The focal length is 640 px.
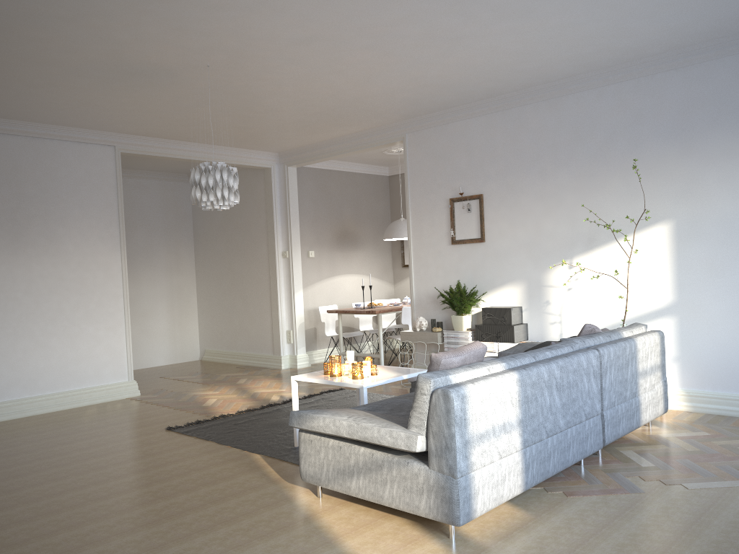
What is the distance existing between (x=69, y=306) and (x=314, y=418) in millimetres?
4129

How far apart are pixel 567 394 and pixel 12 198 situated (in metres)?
5.32

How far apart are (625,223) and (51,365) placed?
5.47 m

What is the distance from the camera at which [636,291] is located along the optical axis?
17.3 ft

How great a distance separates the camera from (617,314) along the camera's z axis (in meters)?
5.38

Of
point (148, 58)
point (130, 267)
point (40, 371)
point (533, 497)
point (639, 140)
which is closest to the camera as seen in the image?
point (533, 497)

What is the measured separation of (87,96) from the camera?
5328 mm

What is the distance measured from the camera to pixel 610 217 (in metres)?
5.38

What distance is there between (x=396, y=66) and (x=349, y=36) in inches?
30.3

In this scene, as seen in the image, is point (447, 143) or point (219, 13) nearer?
point (219, 13)

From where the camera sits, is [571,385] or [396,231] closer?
[571,385]

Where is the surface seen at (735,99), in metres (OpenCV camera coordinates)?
(2.68, -1.37, 4.70)

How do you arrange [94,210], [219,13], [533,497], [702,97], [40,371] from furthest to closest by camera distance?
1. [94,210]
2. [40,371]
3. [702,97]
4. [219,13]
5. [533,497]

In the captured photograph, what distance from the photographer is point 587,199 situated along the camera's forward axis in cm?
551

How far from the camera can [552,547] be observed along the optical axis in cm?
274

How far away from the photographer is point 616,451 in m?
4.04

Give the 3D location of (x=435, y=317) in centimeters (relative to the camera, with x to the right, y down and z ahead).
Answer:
(69, 32, 671)

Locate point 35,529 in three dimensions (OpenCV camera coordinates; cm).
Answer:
(-169, 122, 323)

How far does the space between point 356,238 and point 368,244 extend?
0.27 meters

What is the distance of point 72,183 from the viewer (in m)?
6.44

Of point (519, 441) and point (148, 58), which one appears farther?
point (148, 58)

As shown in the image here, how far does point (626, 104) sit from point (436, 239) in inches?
87.7

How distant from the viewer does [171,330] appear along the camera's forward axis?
30.7 feet
